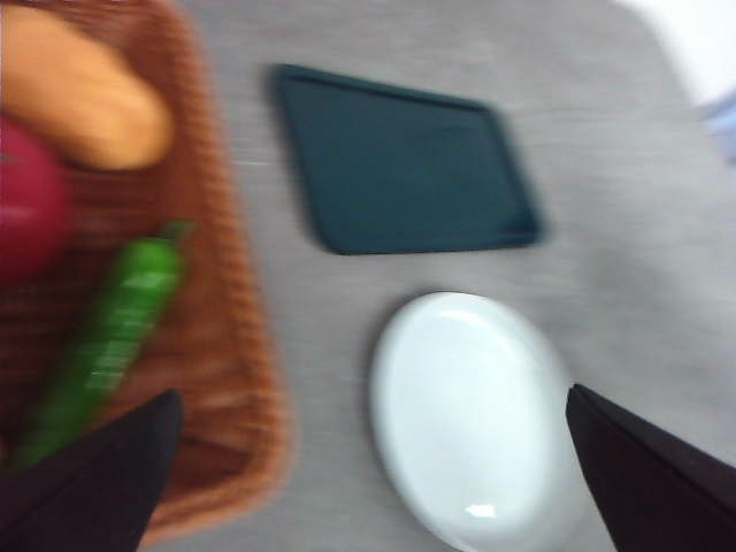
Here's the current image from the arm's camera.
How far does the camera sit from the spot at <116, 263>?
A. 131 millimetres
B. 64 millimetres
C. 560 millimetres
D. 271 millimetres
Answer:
D.
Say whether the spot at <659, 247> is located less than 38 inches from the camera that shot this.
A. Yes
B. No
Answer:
A.
